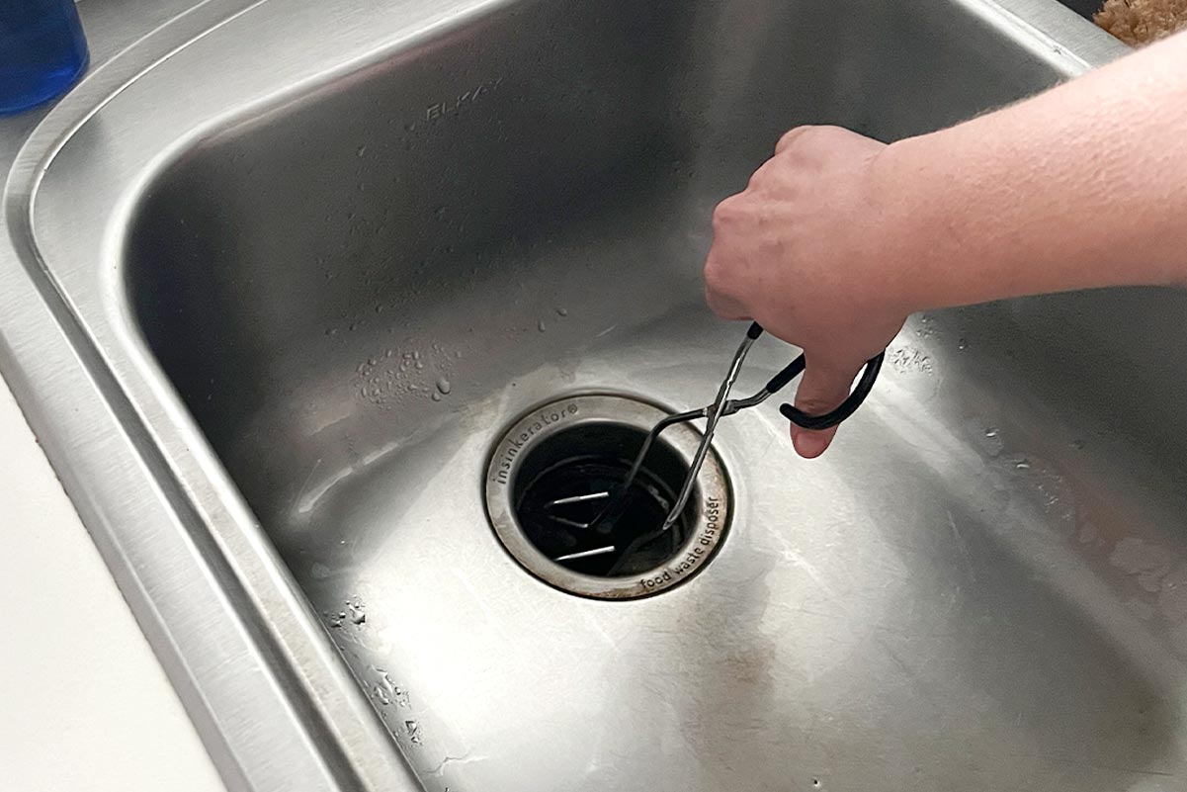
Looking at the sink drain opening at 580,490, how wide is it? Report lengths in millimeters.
About 112 millimetres

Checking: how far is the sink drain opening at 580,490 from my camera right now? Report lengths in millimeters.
About 814 millimetres

